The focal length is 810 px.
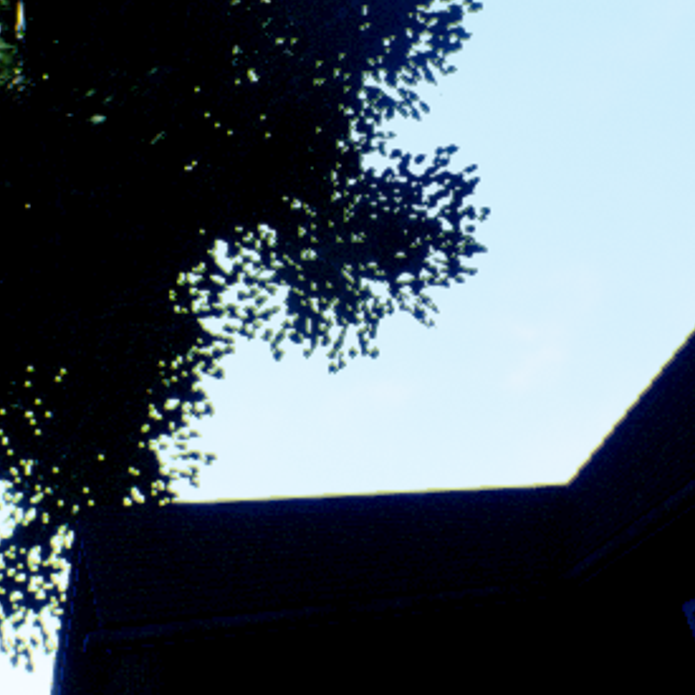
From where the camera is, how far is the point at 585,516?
11.8m

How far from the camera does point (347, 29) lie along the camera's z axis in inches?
650

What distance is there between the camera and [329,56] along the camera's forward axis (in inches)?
642

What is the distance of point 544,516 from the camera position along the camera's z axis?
43.3ft

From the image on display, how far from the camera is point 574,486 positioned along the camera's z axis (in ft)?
46.5

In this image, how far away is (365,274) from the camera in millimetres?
17597

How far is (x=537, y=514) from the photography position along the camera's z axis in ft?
43.6

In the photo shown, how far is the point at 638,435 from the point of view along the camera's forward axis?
12.5 meters
